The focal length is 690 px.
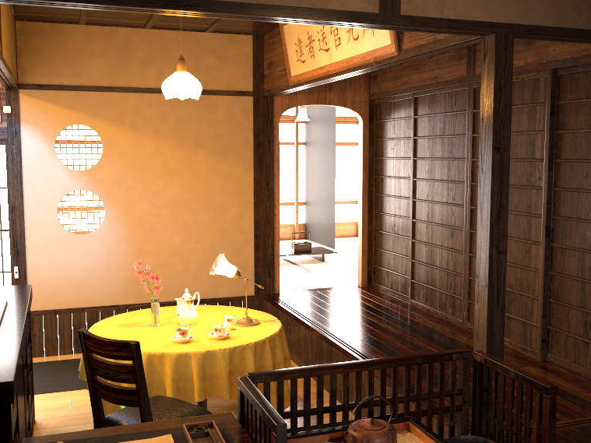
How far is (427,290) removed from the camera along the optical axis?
247 inches

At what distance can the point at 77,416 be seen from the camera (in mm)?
4966

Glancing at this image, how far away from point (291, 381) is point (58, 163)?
4132mm

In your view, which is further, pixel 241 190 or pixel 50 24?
pixel 241 190

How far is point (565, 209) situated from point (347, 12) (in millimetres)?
2392

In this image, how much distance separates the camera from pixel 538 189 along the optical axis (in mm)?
4745

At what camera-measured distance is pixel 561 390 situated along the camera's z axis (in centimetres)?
418

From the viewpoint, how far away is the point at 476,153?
5469mm

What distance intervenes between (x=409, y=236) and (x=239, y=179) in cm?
177

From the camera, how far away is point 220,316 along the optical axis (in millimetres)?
5048

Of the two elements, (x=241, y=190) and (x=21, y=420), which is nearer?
(x=21, y=420)

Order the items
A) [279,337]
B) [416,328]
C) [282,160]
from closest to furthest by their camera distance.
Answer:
[279,337] → [416,328] → [282,160]

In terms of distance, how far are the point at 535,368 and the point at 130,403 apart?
2686 mm

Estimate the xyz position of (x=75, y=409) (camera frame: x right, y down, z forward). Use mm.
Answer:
(-1621, 1387, 5099)

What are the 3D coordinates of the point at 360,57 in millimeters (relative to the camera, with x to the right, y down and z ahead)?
(434, -1101, 4628)

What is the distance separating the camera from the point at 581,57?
14.1 ft

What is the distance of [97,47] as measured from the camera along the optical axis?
20.8 ft

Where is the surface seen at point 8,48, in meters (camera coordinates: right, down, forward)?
(-2.12, -1.28, 5.16)

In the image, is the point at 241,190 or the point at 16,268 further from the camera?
the point at 241,190

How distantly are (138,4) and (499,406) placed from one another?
2314mm

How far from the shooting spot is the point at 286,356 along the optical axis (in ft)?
15.8

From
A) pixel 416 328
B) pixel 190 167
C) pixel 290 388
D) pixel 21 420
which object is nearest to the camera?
pixel 290 388

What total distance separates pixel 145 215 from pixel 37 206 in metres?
0.96
